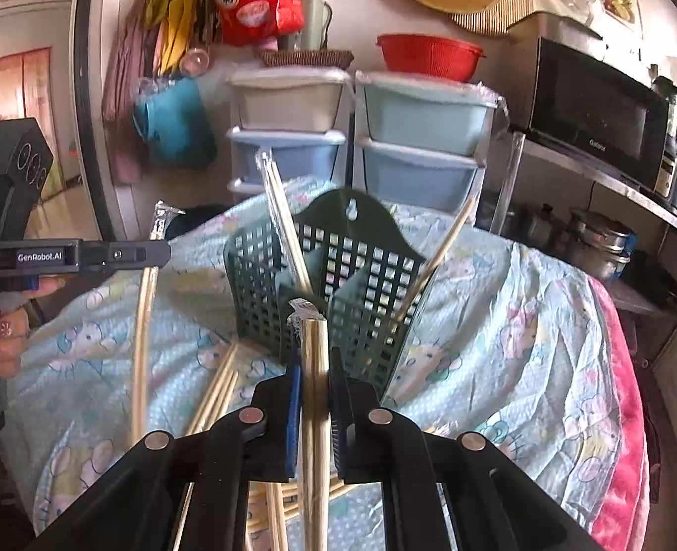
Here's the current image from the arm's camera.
I want to know how far the spot at x=236, y=325 is from the camera. (Unit: inches) Digits only.
=> 12.0
Any idea how far the spot at x=90, y=416 is from the spot at x=236, y=325 in inches? Digits only.
=> 7.5
At what distance from the camera does the spot at x=160, y=159 appear in inches? Digits only.
=> 37.6
Compare the depth of the spot at x=63, y=193 and the spot at x=242, y=432. Which is farther?
=> spot at x=63, y=193
Say the depth of the spot at x=194, y=267. (Unit: inches) Digits only.
=> 16.0
For my depth test, please say which of the spot at x=90, y=416 and the spot at x=570, y=255 is the farther object.
=> spot at x=570, y=255
